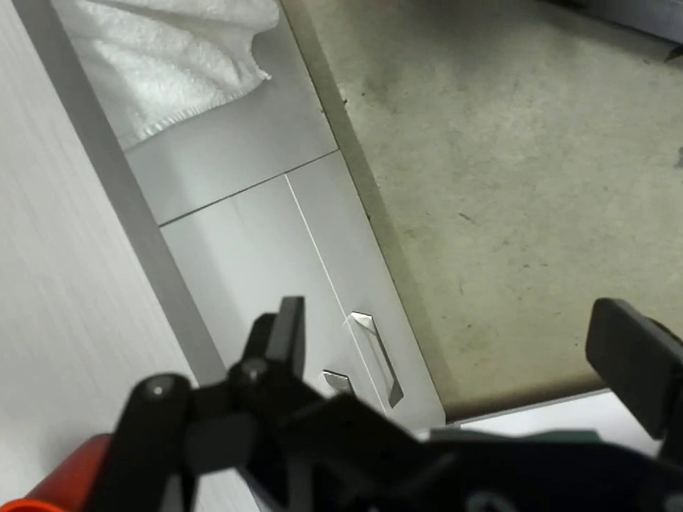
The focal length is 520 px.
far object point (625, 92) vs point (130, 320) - point (625, 92)
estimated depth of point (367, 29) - 1.34 m
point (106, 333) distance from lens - 0.38 m
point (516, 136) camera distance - 1.31 m
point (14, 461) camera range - 0.43 m
